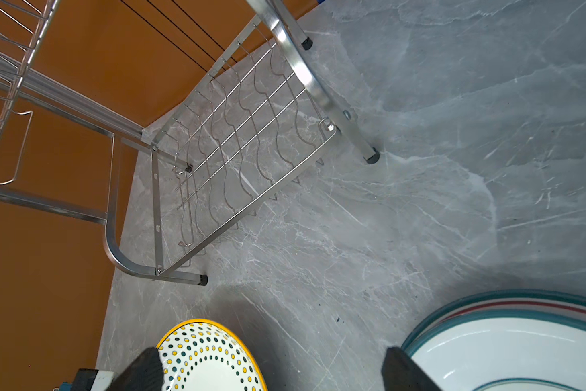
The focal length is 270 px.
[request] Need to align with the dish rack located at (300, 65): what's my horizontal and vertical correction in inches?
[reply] right: 0.9 inches; up: 3.3 inches
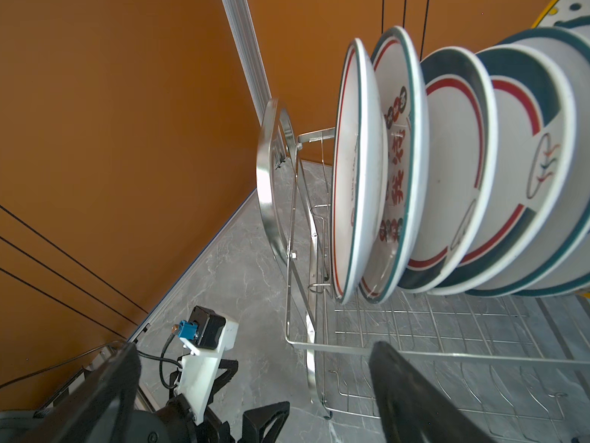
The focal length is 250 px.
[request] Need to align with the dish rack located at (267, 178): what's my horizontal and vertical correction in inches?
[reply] right: 0.4 inches; up: 0.7 inches
